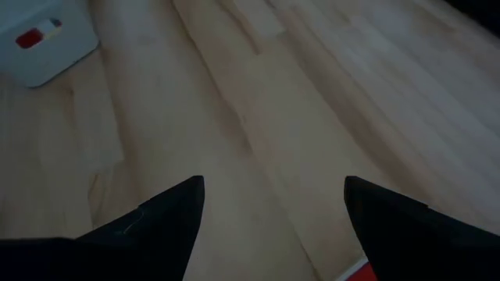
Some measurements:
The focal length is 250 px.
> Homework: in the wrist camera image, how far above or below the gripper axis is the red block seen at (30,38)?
up: 65mm
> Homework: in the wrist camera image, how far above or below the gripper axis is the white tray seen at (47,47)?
up: 55mm
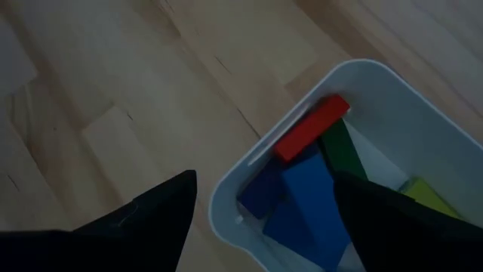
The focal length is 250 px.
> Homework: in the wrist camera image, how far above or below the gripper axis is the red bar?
up: 2mm
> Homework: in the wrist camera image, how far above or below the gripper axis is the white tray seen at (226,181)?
down: 18mm
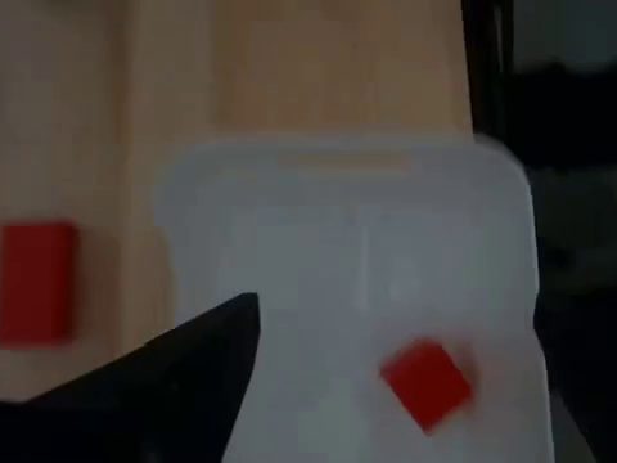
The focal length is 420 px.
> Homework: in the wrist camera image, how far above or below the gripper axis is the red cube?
down: 94mm
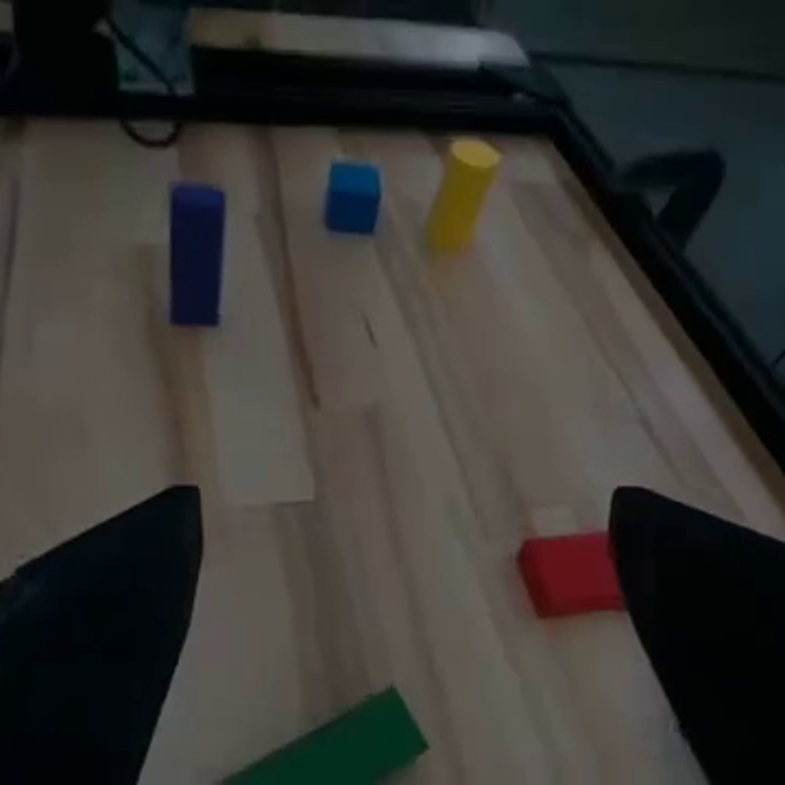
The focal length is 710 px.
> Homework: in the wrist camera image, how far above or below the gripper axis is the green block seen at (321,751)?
down: 136mm
